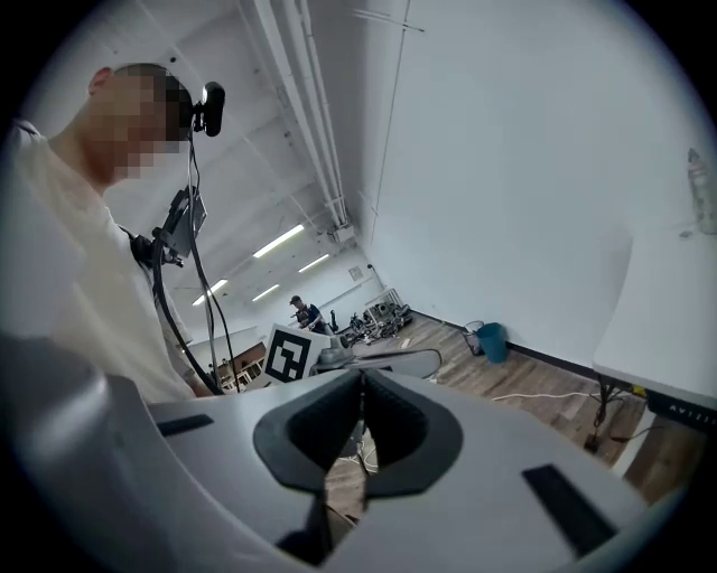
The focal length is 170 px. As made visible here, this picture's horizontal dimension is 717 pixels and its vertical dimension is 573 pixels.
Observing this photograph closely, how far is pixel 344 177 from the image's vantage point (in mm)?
3078

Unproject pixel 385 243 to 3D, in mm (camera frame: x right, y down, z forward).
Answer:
(537, -937, 3282)

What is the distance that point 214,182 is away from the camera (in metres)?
2.02

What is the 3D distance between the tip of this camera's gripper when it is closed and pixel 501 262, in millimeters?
1313

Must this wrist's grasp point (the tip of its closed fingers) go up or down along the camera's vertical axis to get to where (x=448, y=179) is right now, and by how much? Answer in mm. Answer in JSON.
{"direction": "up", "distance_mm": 840}

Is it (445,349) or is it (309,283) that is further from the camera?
(309,283)

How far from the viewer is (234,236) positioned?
11.011ft

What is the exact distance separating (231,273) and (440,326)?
5626mm

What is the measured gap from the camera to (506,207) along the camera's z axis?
0.70 meters

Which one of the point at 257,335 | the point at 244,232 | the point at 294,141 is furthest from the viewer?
the point at 257,335

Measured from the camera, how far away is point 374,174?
6.527ft

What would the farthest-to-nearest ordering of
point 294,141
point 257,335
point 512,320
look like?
point 257,335 → point 294,141 → point 512,320

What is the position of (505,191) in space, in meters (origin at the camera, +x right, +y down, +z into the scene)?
(0.776, -0.522, 0.652)

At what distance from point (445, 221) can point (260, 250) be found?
11.632ft

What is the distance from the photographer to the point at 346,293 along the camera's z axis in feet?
19.19

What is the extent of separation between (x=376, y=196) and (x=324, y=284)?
156.14 inches

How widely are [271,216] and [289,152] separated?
62.88 inches

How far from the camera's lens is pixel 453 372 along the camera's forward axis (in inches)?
56.68

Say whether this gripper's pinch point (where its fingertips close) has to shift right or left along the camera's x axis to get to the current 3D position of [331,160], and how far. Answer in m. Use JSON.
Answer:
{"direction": "left", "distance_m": 0.371}

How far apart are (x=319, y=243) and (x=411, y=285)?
399.1 cm

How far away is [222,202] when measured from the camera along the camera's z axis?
7.978 ft

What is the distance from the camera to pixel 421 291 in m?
2.84

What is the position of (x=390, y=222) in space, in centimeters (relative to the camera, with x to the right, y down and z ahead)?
(48.9, -106.5, 250.7)

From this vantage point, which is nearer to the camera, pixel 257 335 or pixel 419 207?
pixel 419 207

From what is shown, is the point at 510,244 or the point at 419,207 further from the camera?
the point at 419,207

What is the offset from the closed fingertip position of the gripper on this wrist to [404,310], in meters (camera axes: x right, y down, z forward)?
(1.202, 0.477, 4.188)

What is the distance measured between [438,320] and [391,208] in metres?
2.01
